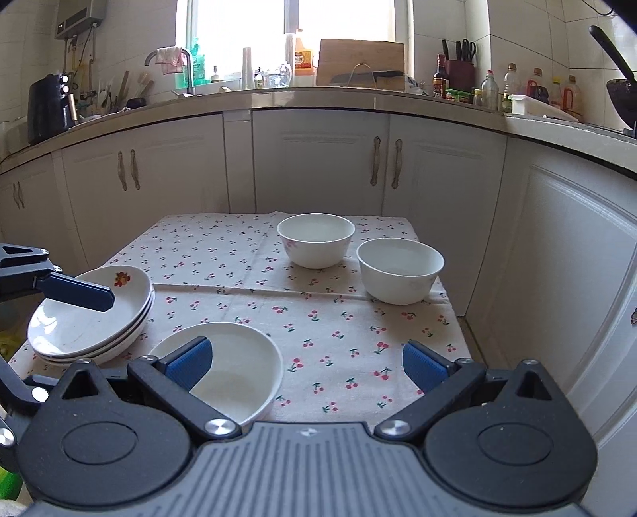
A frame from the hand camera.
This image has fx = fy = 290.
Depth to the cherry-print cloth seen at (223, 255), please. A rough figure will do. Answer in a sentence. Relative to the camera, the cherry-print cloth seen at (223, 255) sits at a depth of 47cm.
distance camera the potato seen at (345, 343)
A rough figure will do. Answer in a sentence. I don't see any potato in this image.
